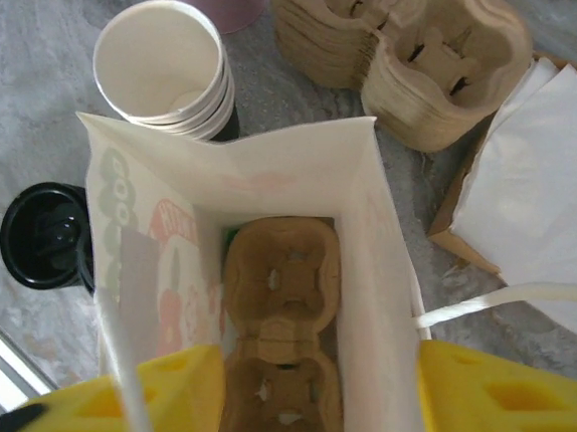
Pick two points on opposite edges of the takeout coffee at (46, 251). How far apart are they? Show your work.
Physical size ≈ 8.9 cm
Endpoints: (46, 182), (46, 289)
Size in the image = 289 − 182 = 107 px
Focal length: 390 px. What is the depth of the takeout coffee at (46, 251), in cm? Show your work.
Depth = focal length × physical size / size in the image = 390 × 8.9 / 107 = 32.4 cm
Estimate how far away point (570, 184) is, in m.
0.368
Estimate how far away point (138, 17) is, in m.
0.274
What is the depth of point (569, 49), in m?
0.442
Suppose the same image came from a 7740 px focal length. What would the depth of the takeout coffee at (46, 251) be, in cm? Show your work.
Depth = focal length × physical size / size in the image = 7740 × 8.9 / 107 = 643.8 cm
